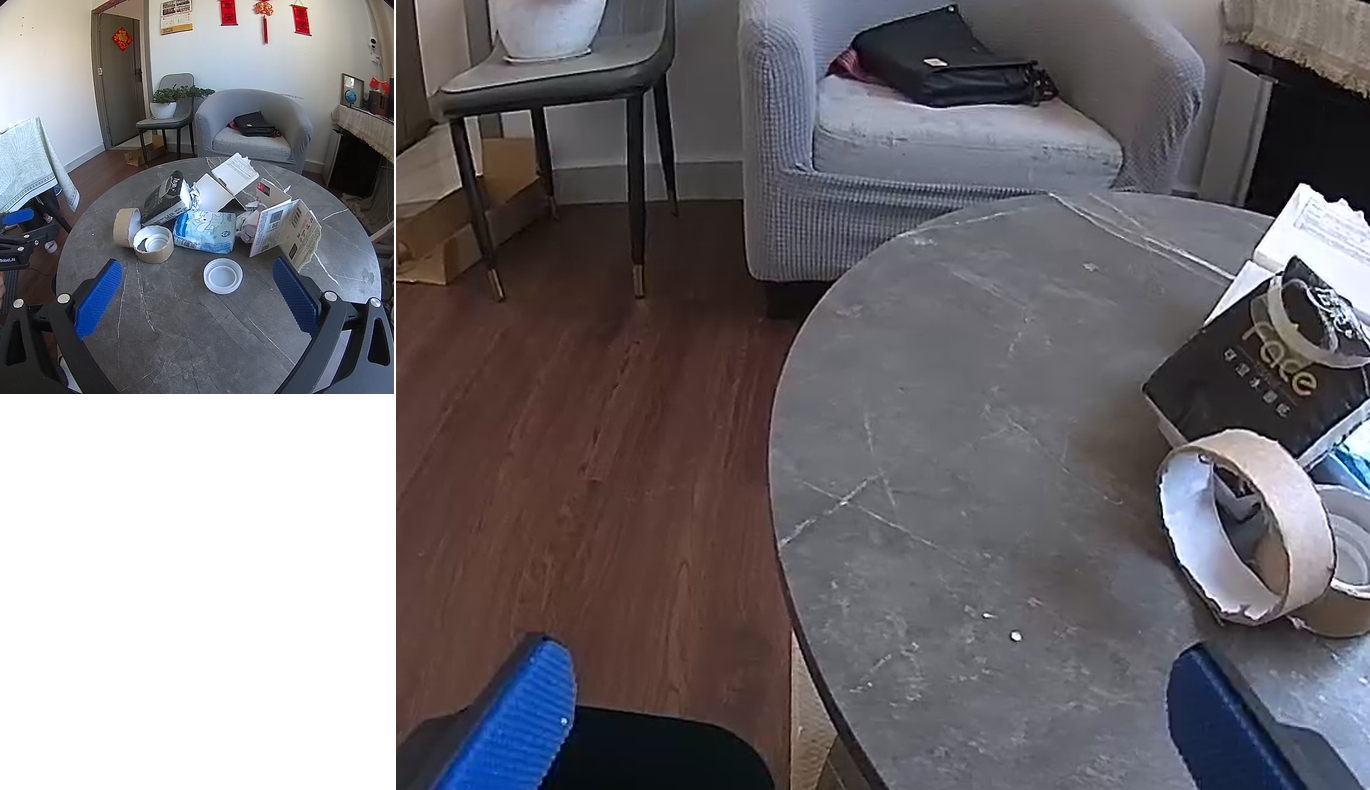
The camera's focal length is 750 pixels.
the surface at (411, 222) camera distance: 56.2 inches
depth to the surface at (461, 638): 28.5 inches
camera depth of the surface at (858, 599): 7.4 inches
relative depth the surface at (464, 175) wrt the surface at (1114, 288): 33.9 inches
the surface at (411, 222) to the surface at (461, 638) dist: 44.8 inches
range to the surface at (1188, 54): 39.1 inches
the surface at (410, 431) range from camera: 39.4 inches
